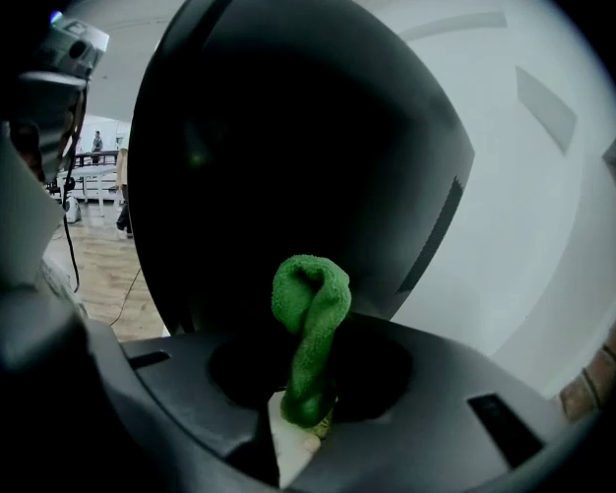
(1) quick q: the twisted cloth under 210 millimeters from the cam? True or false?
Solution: true
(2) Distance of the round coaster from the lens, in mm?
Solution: I can't see the round coaster here.
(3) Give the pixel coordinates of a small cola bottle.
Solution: I don't see the small cola bottle anywhere in the frame.
